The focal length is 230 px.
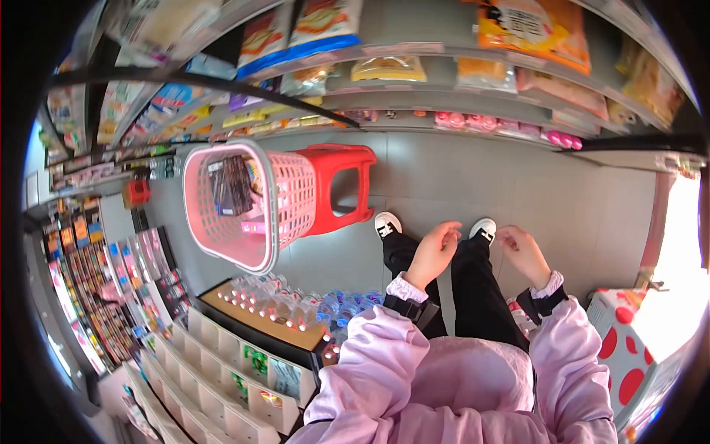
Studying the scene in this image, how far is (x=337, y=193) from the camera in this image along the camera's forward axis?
1.210 metres

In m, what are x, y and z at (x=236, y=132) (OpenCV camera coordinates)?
(-0.688, -0.443, 0.978)

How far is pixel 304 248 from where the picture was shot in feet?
4.496

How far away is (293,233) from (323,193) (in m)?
0.212

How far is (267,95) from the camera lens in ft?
1.449

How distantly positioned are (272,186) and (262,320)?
1069 mm

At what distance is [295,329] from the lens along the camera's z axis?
1.058 m

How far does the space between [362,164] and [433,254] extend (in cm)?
66.0

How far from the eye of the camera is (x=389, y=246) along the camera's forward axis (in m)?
0.978

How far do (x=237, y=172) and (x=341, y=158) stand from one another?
1.248ft

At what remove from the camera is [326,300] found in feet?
3.996

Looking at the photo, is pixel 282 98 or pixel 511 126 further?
pixel 511 126

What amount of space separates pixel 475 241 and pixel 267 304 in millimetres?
1167

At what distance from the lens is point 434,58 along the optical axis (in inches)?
14.67

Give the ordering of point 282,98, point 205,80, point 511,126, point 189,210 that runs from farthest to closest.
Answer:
point 511,126 → point 189,210 → point 282,98 → point 205,80

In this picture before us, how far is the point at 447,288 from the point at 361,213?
0.483 meters

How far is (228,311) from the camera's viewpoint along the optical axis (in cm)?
119.0

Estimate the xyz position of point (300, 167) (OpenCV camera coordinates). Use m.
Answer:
(-0.176, -0.128, 0.557)

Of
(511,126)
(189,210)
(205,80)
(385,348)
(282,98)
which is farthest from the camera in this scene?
(511,126)

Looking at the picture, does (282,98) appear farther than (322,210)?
No

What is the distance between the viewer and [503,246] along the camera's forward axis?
1.162 ft

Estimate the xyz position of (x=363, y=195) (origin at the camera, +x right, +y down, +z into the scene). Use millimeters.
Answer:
(-21, -92, 965)

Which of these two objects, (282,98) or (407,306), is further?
(282,98)
